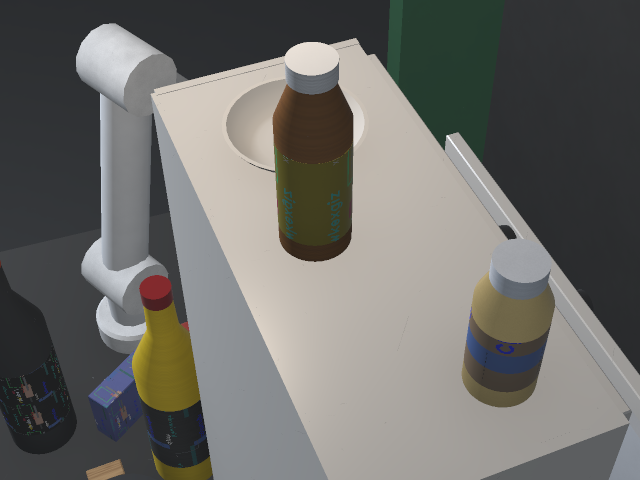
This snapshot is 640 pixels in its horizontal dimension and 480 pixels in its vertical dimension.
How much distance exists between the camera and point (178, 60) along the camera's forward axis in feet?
9.926

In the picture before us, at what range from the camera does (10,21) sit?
10.378ft

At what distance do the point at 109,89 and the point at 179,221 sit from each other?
285mm

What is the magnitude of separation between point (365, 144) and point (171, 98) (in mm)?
151

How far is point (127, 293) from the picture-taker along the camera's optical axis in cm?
122.0

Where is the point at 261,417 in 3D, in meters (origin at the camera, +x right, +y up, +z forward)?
(-0.040, -0.121, 0.718)

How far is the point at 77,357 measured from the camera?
4.283 ft

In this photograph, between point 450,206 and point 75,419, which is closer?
point 450,206

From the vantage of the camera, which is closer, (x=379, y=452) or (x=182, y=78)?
(x=379, y=452)

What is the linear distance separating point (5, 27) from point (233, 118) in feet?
8.597

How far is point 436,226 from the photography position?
684 mm

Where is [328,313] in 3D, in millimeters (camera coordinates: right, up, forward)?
(5, -44, 636)

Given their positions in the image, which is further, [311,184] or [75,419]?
[75,419]

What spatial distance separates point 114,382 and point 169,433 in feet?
0.410

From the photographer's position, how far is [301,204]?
62.8 cm

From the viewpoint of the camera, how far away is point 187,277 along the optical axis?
0.885 metres

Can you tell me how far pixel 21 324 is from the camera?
1.072 metres
